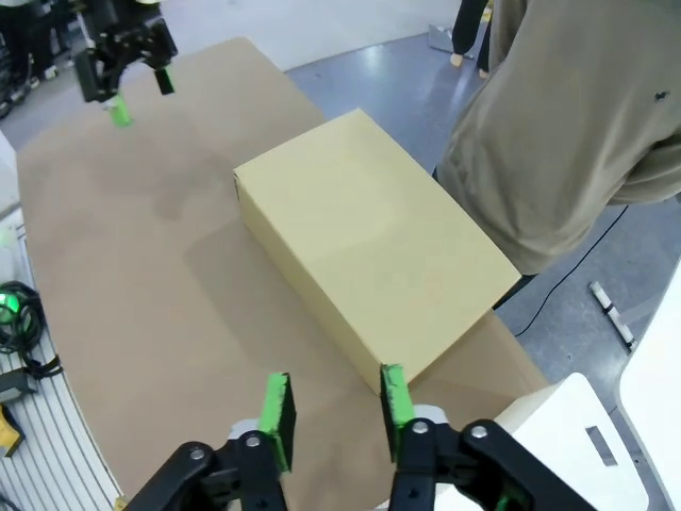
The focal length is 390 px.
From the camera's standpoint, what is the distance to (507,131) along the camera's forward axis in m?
0.523

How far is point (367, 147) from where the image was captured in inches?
20.08

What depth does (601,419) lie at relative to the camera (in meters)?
0.368

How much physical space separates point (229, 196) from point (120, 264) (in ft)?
0.675

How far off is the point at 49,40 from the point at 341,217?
2.913m

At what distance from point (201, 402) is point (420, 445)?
1.451 feet

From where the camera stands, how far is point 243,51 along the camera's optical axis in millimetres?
764

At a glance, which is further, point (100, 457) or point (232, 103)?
point (232, 103)

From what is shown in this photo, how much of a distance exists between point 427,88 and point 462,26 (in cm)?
53.1

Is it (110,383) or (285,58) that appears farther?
(285,58)

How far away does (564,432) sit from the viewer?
15.35 inches

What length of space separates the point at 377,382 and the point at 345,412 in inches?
2.76

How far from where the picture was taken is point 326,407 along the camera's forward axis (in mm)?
477

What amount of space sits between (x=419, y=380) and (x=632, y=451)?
1.601 metres

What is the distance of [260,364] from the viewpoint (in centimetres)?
49.3

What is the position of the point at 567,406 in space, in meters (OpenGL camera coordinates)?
(0.269, -0.169, -0.380)

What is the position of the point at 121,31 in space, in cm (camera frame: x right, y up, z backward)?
(-24.0, 25.5, -31.7)

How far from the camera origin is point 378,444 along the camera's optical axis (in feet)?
1.516

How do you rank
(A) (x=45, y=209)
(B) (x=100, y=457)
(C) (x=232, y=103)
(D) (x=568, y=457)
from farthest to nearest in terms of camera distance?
(C) (x=232, y=103)
(A) (x=45, y=209)
(B) (x=100, y=457)
(D) (x=568, y=457)

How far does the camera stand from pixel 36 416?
1.701 ft

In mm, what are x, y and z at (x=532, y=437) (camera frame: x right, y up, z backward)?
(210, -190, -357)

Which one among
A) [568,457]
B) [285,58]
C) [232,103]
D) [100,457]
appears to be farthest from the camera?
[285,58]

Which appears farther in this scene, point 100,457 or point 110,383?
point 100,457
